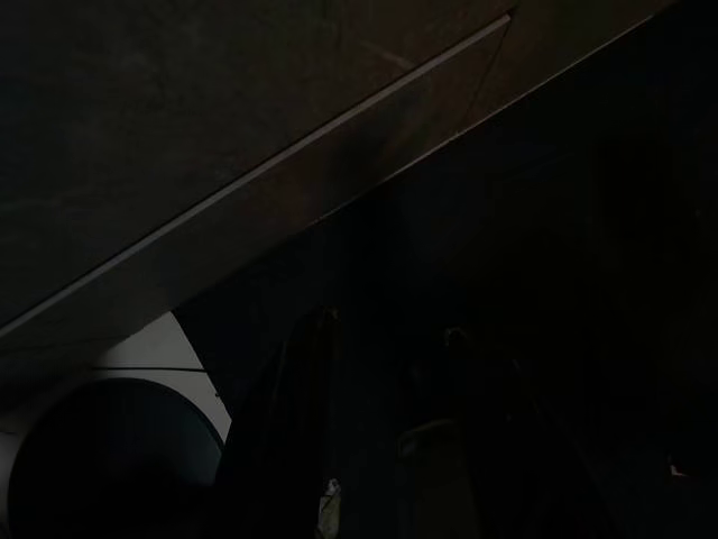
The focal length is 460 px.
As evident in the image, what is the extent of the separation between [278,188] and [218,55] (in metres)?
0.195

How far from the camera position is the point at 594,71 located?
64.3cm

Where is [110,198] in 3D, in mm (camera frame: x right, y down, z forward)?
(-139, -36, 252)

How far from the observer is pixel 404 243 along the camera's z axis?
0.642 m

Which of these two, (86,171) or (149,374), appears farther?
(149,374)

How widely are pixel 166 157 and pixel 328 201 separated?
0.322 metres

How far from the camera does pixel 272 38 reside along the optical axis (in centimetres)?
20.9

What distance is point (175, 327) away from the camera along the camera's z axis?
2.153 ft

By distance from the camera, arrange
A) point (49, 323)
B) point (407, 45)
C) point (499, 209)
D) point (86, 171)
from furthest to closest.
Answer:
point (499, 209)
point (49, 323)
point (407, 45)
point (86, 171)

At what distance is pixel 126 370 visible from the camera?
2.125 ft

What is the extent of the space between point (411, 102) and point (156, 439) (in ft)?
1.813

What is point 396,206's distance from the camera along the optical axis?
0.644 m

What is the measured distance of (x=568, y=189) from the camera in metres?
0.627

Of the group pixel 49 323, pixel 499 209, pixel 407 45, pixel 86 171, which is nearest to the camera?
pixel 86 171

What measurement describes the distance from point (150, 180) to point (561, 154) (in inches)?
21.98

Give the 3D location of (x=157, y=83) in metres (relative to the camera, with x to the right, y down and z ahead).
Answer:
(-0.087, -0.076, 0.193)

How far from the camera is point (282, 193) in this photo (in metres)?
0.411

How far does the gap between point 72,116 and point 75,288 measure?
19.0cm

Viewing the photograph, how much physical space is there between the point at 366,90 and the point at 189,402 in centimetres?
52.2

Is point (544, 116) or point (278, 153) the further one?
point (544, 116)

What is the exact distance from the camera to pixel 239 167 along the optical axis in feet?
1.020

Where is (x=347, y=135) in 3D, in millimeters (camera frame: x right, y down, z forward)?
(-13, -105, 373)

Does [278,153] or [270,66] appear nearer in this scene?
[270,66]
